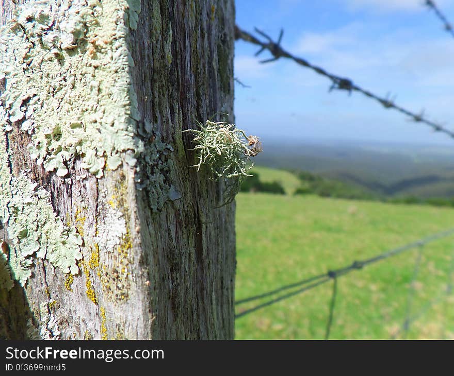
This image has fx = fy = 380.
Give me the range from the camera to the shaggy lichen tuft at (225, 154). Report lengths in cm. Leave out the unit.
25.9
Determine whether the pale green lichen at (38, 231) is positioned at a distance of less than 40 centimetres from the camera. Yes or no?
Yes
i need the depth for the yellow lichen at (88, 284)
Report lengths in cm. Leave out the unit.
23.4
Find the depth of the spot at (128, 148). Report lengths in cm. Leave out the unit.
21.7
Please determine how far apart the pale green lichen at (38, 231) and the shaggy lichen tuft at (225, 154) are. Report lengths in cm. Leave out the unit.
13.0
